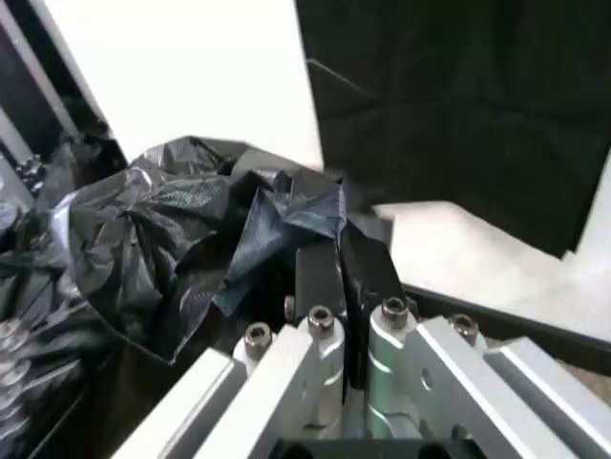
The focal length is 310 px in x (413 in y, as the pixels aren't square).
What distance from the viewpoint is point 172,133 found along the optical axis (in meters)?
0.66
